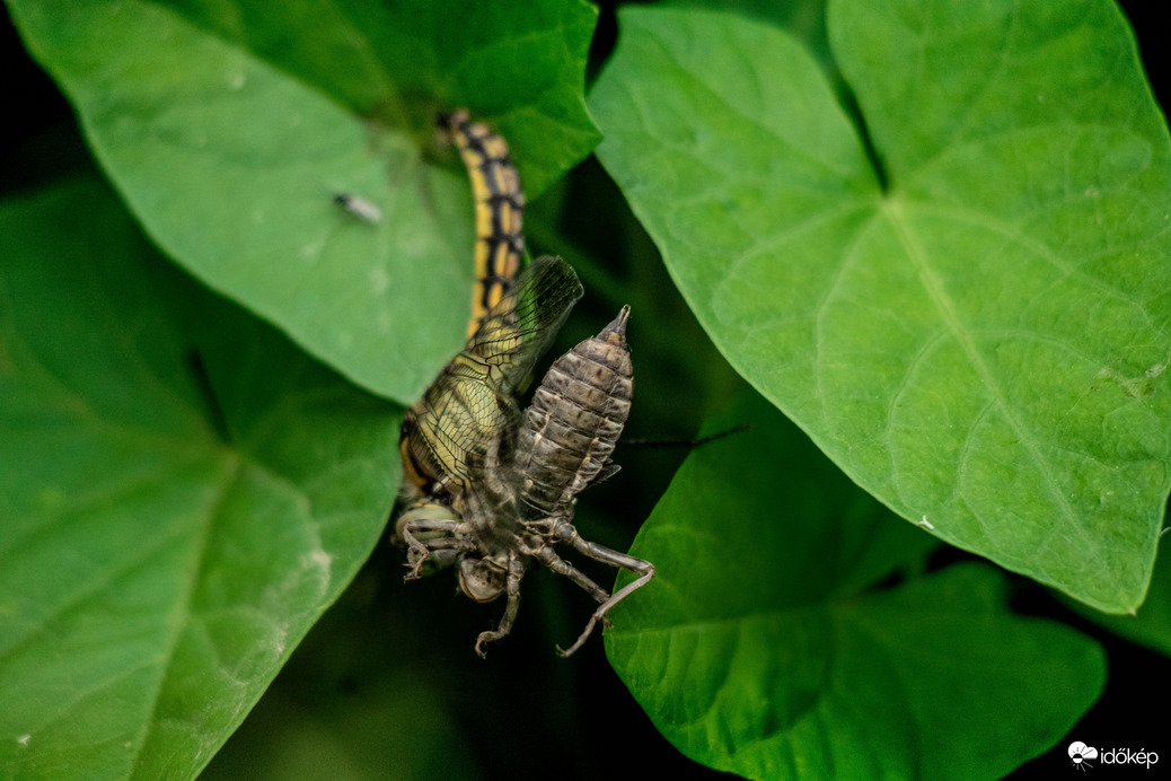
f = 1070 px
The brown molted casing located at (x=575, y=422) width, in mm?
About 7 mm.

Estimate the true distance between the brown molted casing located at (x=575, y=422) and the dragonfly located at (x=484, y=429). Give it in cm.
That's roughly 0.9 cm.

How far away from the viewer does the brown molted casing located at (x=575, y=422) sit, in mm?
It's 83 mm away.

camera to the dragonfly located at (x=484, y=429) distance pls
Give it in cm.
Around 8.8 cm.

